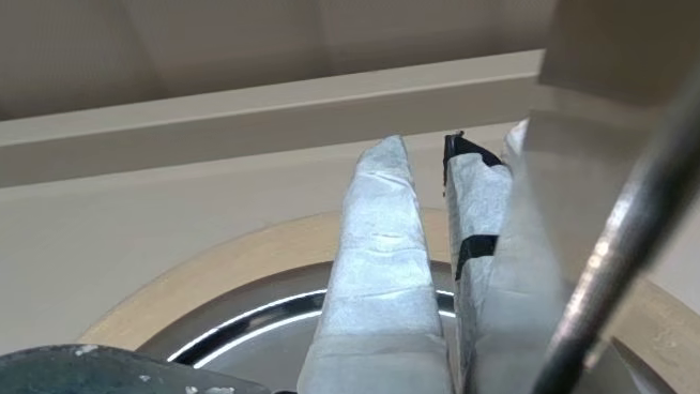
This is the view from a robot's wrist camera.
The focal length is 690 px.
> How far away does pixel <467, 47> sit from the point where this was shot? Reply in plain English.
11.4 inches or so.
> distance from camera to pixel <175, 66>? Reply in plain English.
11.3 inches, roughly.
> From pixel <151, 166>, how far is pixel <467, 47>? Reply in plain English.
approx 5.6 inches
> Camera distance of pixel <688, 261>? Reply in plain English.
10.1 inches.
> is the camera less than 29 inches away from pixel <151, 166>
True or false?
true
